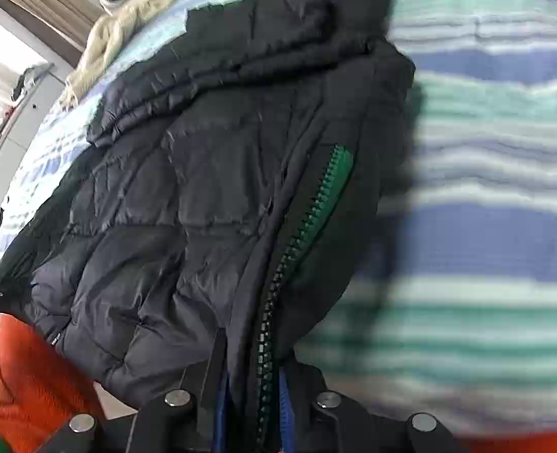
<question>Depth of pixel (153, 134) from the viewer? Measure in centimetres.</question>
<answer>Along the camera's viewing axis, pixel (153, 134) is 32.0 centimetres out.</answer>
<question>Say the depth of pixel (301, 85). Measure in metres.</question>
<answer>In this image, the depth of pixel (301, 85) is roughly 0.266 metres.</answer>
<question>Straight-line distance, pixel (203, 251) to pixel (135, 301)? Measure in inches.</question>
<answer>Measured in 3D, the distance from pixel (203, 251) to pixel (135, 301) is 2.5 inches.</answer>
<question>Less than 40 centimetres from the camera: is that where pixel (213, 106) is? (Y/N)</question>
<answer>Y.</answer>
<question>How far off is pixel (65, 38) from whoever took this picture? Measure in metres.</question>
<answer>Looking through the camera, pixel (65, 38) is about 1.545 metres away.</answer>
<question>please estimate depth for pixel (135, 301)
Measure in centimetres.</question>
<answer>The camera is separated from pixel (135, 301) by 20.3 centimetres.</answer>
